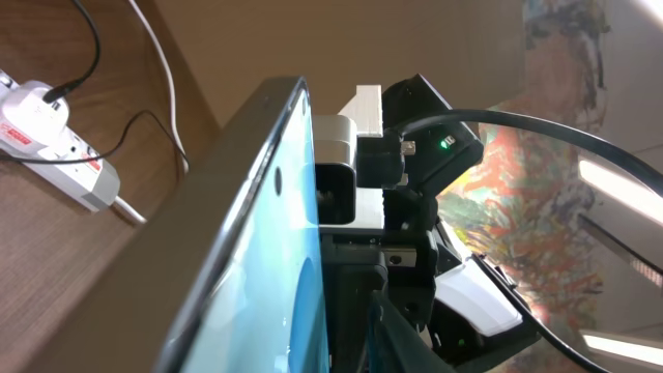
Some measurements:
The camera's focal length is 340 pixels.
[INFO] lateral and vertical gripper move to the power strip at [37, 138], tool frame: 27.3 cm left, then 2.2 cm down
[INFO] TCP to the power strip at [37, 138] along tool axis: 22.5 cm
